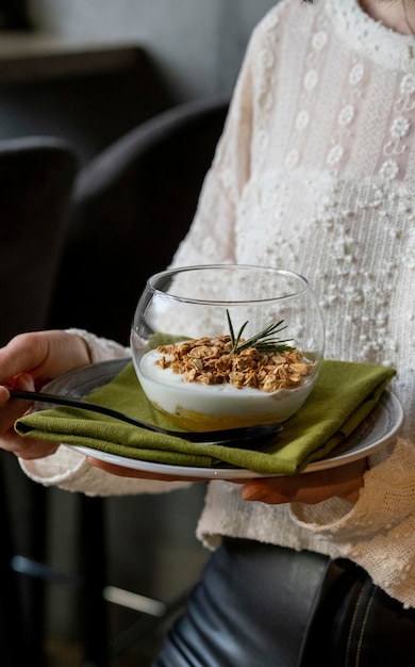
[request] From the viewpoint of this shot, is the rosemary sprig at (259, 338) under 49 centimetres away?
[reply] no
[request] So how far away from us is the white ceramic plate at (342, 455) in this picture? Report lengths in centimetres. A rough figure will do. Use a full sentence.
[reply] The white ceramic plate at (342, 455) has a depth from the camera of 91 centimetres.
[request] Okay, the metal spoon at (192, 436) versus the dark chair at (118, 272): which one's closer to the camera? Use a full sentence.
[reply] For the metal spoon at (192, 436) versus the dark chair at (118, 272), closer to the camera is the metal spoon.
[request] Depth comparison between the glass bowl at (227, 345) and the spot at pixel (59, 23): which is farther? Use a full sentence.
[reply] Of the glass bowl at (227, 345) and the spot at pixel (59, 23), the one farther from the camera is the spot at pixel (59, 23).
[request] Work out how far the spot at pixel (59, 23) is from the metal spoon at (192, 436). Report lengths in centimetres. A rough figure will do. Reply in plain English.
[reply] Straight-line distance, the spot at pixel (59, 23) to the metal spoon at (192, 436): 172 centimetres.
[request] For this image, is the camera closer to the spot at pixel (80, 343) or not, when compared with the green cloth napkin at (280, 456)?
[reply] no
